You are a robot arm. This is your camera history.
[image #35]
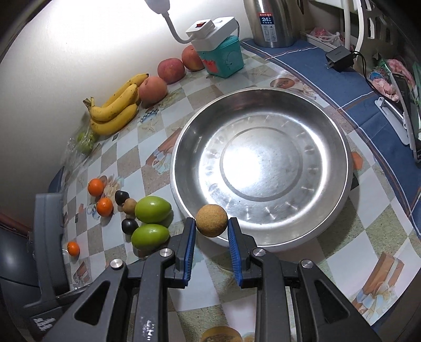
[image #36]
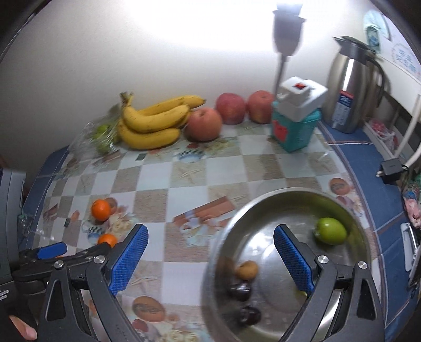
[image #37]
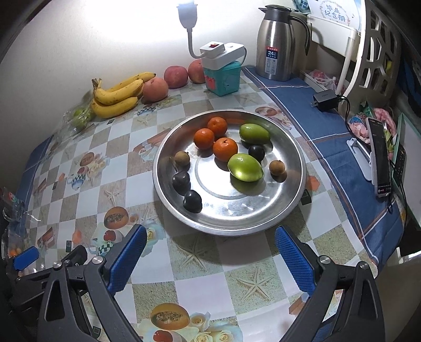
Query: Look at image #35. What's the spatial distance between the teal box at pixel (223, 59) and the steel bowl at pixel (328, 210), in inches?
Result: 12.6
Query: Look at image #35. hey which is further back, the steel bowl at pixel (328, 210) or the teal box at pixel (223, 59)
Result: teal box
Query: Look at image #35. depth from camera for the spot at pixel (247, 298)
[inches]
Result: 5.7
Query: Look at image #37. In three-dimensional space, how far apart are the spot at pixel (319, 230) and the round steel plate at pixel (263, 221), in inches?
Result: 3.8
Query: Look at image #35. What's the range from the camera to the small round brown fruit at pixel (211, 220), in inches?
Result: 4.3
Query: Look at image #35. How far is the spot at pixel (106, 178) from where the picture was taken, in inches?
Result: 12.2
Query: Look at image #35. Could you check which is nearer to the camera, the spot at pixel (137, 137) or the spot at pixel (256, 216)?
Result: spot at pixel (256, 216)
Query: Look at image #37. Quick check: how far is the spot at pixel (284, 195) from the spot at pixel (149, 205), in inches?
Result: 8.0
